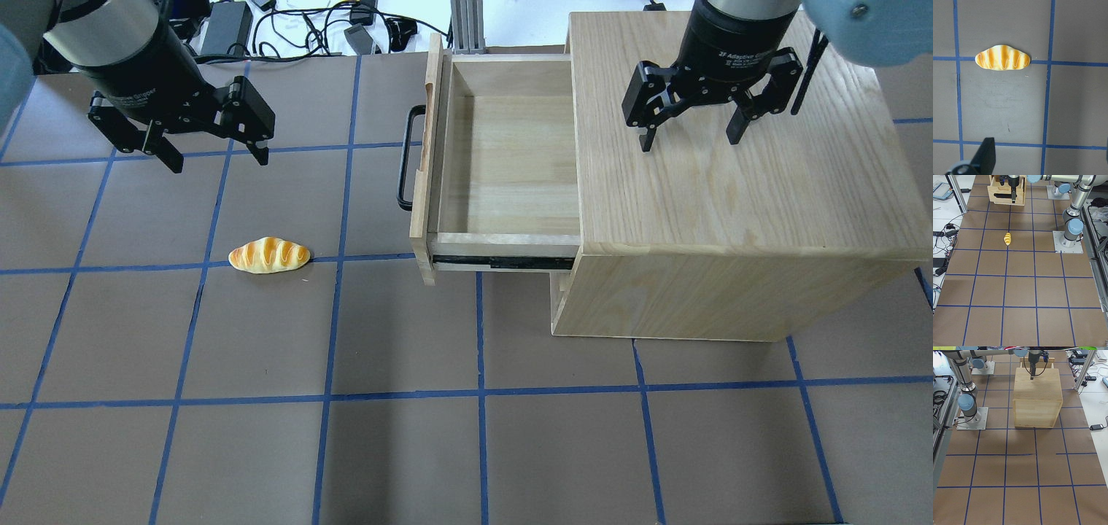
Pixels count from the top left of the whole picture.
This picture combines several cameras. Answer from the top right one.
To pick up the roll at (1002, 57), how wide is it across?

about 0.063 m

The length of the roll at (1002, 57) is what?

about 0.135 m

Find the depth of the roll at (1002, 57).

about 0.461 m

